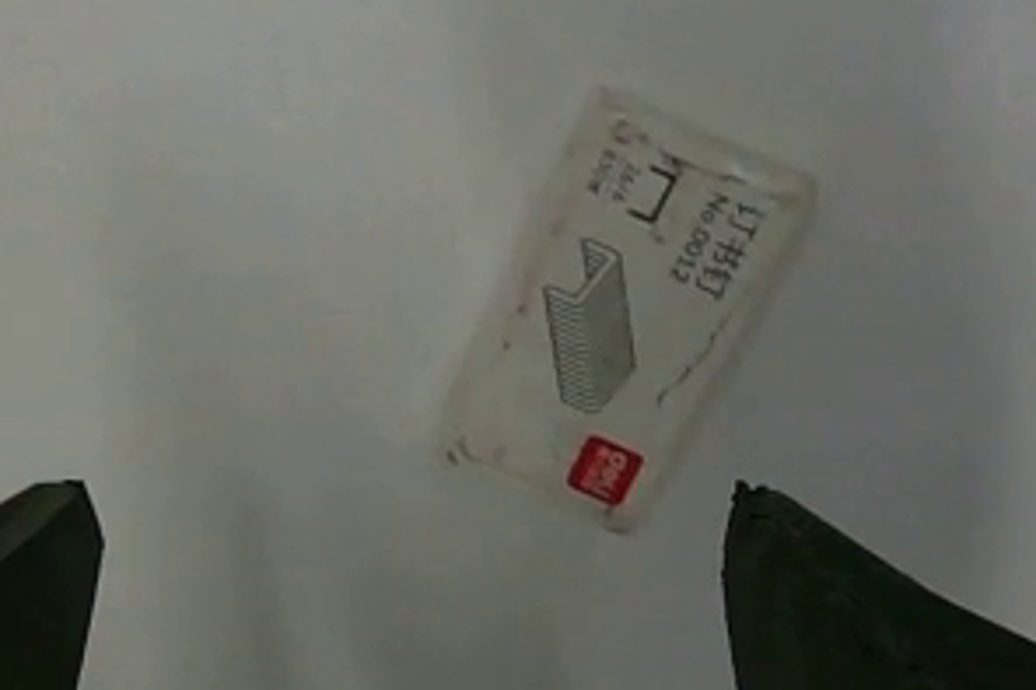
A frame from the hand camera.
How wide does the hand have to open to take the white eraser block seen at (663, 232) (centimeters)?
I'd put it at 3.4 centimeters.

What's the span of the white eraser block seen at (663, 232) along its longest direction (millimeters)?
Maybe 57 millimeters.

